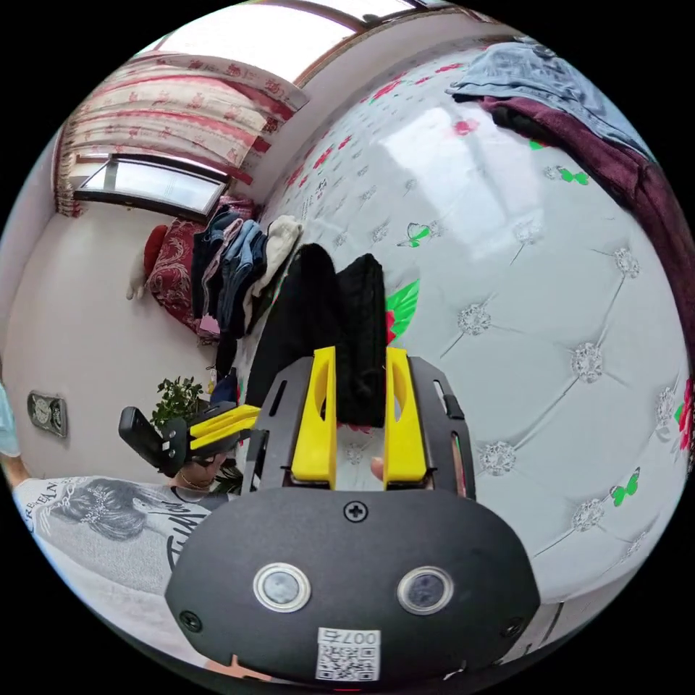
Quick one: depth of the spot at pixel column 174, row 385? No need to be exact. -> roughly 38 inches
Distance of the spot at pixel column 247, row 227 from the lens? No need to be exact. -> roughly 24 inches
Calculate the distance from the spot at pixel column 258, row 323 to the spot at pixel column 446, row 222. No need to be exact. -> roughly 28 inches
How much distance separates the camera from the spot at pixel column 209, row 248? No need to be exact. -> roughly 19 inches
Is the spot at pixel column 258, row 323 set back farther from the camera than the spot at pixel column 446, row 222? -> yes
What's the straight distance from the spot at pixel column 209, row 248 over to the spot at pixel column 297, row 206? No need to be exact. -> roughly 18 inches
What's the depth to the spot at pixel column 297, row 206? No need to be exact. -> roughly 29 inches
